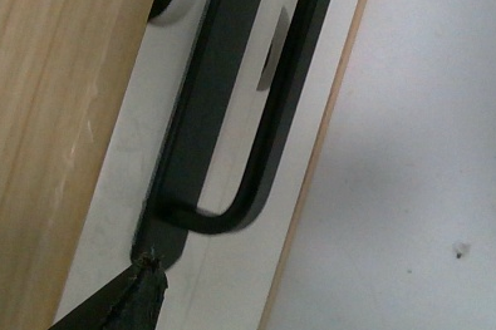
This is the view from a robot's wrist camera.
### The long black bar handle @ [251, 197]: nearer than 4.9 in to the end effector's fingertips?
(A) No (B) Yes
B

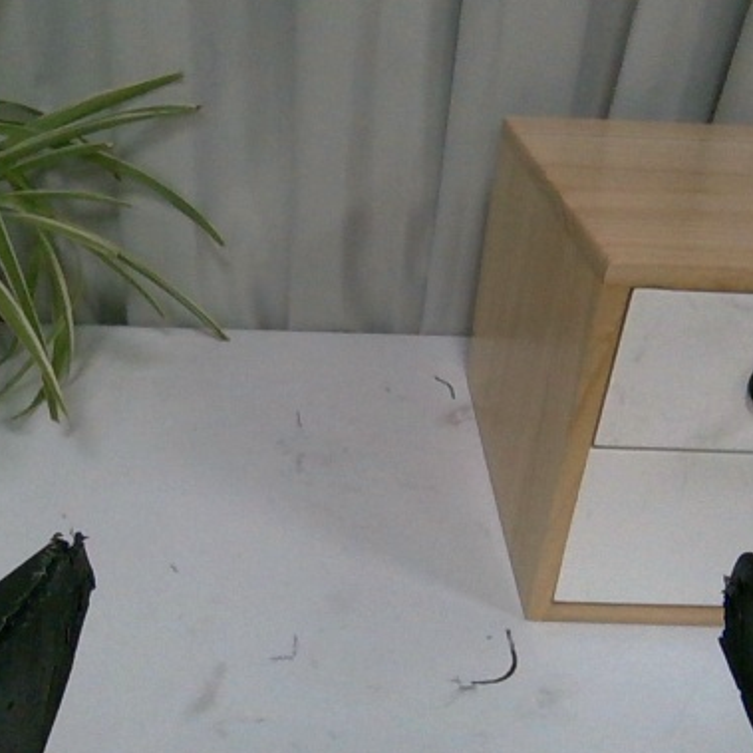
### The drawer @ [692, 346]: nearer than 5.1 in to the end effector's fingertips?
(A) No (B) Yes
A

